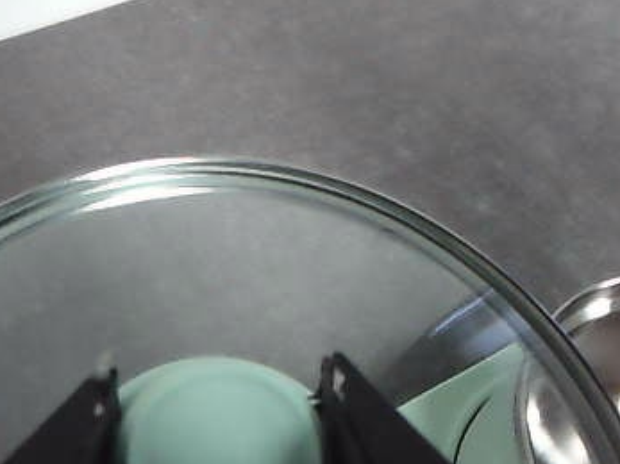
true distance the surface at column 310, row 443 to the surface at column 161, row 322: 33.5 cm
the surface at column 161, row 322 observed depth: 42.9 cm
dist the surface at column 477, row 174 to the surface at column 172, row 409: 48.0 cm
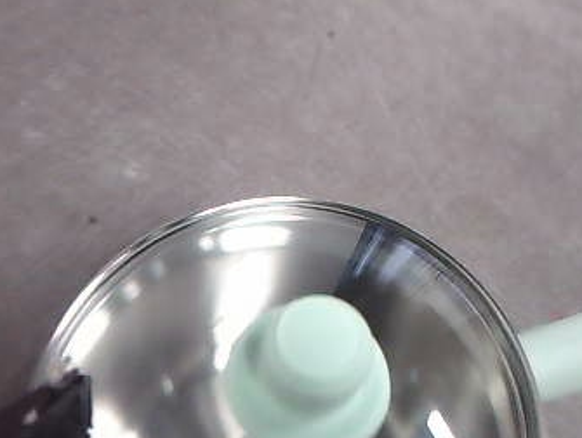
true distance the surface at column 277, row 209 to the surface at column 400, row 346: 6.8 cm
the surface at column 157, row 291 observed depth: 26.8 cm
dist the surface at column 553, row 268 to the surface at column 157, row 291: 28.5 cm
